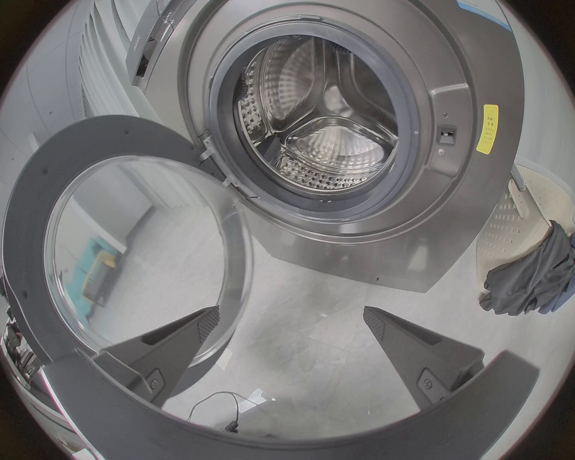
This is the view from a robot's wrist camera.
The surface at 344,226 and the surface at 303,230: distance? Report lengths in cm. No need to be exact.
Around 11 centimetres
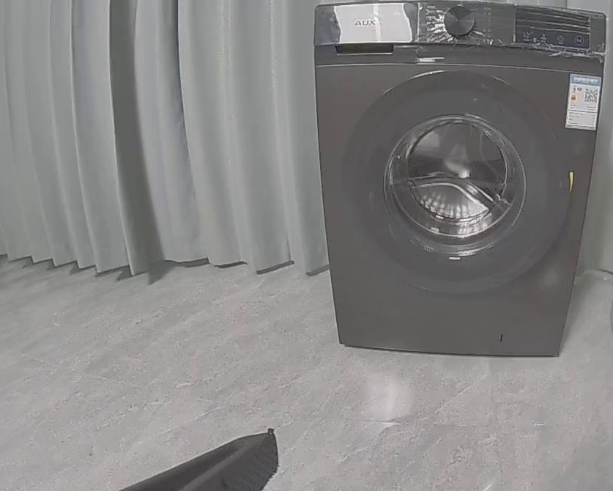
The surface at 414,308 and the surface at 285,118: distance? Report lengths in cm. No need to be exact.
Around 76 centimetres
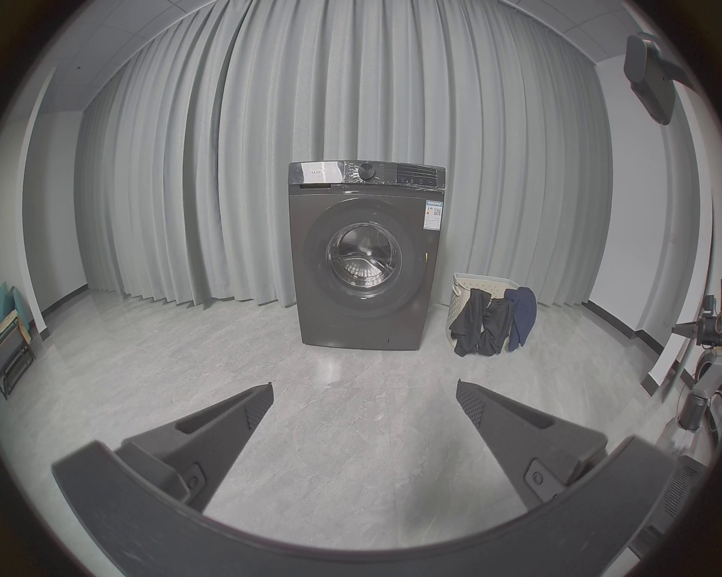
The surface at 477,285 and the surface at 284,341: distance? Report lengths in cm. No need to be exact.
Around 114 centimetres
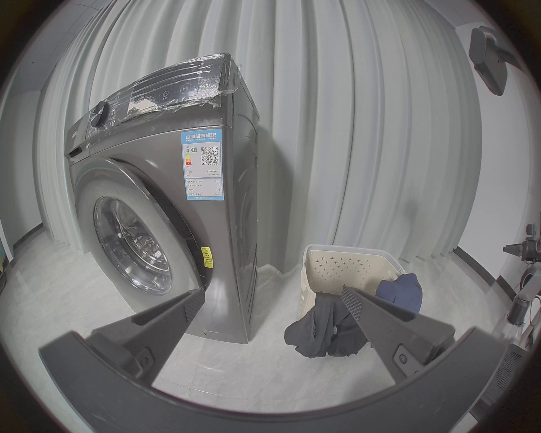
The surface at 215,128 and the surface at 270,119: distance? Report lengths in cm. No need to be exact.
Around 54 centimetres
